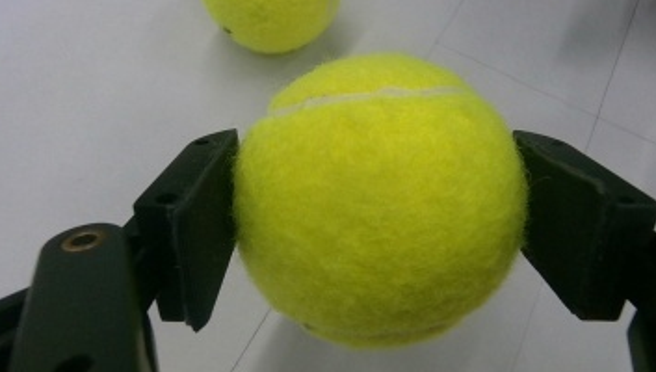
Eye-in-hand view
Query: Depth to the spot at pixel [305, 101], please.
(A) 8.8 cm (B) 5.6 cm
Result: A
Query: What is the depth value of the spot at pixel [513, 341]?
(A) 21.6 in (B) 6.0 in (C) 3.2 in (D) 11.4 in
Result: B
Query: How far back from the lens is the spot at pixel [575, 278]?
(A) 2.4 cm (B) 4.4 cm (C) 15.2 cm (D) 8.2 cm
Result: D
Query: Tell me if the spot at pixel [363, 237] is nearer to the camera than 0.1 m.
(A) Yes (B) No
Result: A
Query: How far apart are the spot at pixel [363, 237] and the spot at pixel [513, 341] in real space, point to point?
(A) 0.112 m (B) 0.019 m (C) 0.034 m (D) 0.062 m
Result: A
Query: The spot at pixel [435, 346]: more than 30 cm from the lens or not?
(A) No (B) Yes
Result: A
